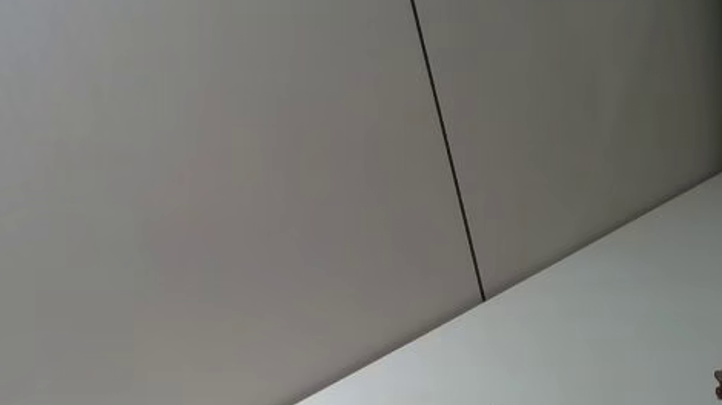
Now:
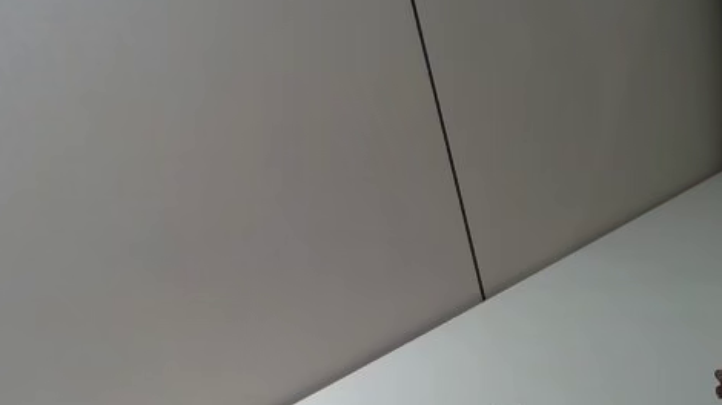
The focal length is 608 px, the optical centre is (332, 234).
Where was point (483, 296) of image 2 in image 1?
[483, 297]
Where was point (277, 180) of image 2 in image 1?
[278, 181]
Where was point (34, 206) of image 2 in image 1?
[35, 207]
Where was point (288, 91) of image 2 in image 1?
[288, 92]
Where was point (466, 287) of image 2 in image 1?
[466, 288]
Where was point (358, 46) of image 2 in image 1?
[359, 47]
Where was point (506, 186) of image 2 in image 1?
[506, 187]
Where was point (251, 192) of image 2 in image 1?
[251, 193]
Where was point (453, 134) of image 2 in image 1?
[454, 135]
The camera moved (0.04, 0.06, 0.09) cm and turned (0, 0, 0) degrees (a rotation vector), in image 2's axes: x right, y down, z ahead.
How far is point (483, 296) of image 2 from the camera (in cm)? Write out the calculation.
In image 1: (483, 297)
Lens distortion: small
Without the rotation = (483, 297) rotated by (0, 0, 0) degrees = (483, 297)
Shift in y = 297 − 296 = 1 px, too small to triangulate
Depth by eye ≈ 65.9 cm
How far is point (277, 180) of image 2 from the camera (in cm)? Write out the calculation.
In image 1: (278, 181)
Lens distortion: small
Without the rotation = (278, 181) rotated by (0, 0, 0) degrees = (278, 181)
Shift in x = 278 − 277 = 1 px, too small to triangulate
Depth by eye ≈ 53.8 cm
